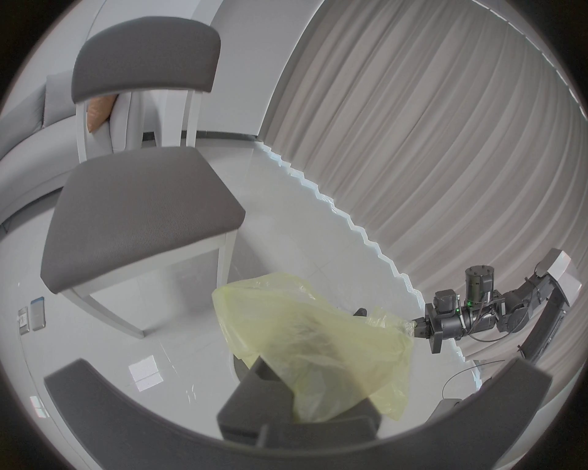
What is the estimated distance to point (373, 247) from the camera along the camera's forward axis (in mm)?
1319

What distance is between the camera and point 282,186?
1348 millimetres

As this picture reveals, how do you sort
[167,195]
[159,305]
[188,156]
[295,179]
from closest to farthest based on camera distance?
[167,195], [188,156], [159,305], [295,179]

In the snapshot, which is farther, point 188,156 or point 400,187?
point 400,187

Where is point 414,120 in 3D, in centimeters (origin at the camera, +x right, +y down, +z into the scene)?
(88.8, -85.4, 82.8)

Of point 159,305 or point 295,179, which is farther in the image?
point 295,179

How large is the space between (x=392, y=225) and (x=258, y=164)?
1354 millimetres

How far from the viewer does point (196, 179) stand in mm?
291

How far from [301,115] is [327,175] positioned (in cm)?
69.2

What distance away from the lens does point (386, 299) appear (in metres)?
0.951

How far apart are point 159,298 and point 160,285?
5.2cm

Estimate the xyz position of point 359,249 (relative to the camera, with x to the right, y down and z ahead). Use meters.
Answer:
(0.520, 0.106, 1.204)

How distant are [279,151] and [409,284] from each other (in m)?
1.925

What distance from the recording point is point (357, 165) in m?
1.233

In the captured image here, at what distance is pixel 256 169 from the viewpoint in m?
1.370

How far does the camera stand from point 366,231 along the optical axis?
4.451ft

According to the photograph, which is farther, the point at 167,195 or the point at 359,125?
the point at 359,125

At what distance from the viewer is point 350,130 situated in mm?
1189

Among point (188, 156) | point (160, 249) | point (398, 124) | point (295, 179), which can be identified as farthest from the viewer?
point (295, 179)

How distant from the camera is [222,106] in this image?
4.162ft

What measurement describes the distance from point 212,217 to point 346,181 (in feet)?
4.379

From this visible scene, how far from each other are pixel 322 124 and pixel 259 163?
2.369 ft

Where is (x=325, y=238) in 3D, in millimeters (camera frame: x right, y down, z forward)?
(216, 20, 1097)
